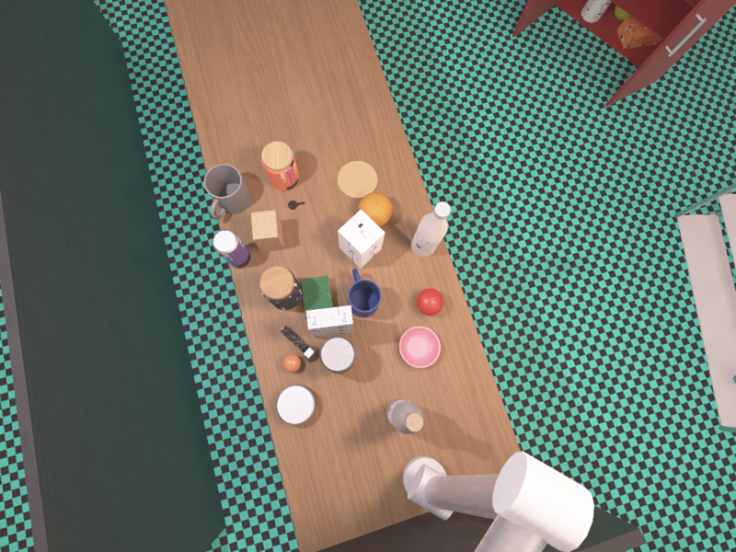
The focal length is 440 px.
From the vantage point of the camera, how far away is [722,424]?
5.206 ft

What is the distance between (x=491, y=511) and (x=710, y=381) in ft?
5.128

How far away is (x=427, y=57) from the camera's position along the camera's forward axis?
1.906 m

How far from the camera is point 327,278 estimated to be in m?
1.012

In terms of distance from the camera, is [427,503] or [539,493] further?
[427,503]

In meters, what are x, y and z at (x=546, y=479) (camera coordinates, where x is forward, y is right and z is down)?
(0.450, 0.184, 0.209)

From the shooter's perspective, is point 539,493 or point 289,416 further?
point 289,416

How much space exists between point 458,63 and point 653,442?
1677 millimetres

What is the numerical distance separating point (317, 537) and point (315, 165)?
0.850 m

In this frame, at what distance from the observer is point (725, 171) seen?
72.16 inches

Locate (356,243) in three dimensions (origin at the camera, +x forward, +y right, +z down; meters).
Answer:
(0.937, -0.025, -0.070)

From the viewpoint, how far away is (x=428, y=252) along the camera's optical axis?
1.031 metres

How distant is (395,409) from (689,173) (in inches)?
69.04

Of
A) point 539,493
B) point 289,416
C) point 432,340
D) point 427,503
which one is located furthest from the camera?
point 432,340

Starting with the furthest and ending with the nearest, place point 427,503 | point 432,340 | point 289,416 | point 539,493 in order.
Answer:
1. point 432,340
2. point 289,416
3. point 427,503
4. point 539,493

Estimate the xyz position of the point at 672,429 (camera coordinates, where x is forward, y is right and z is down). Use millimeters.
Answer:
(1582, 1099, 552)

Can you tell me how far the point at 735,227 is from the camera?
5.064 ft

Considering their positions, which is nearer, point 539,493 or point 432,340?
point 539,493

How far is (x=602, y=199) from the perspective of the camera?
1.782m

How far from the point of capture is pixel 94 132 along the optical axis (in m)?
1.316

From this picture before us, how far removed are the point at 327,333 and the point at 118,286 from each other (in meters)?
0.634

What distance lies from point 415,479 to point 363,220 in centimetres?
53.4

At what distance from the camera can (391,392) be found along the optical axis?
990 millimetres
